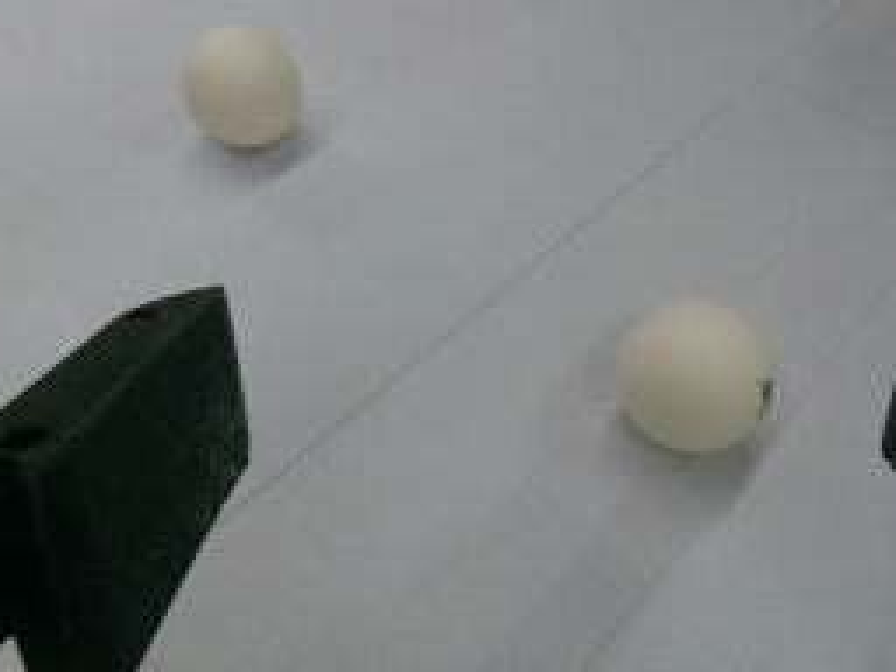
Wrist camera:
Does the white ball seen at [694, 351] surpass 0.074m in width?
No.
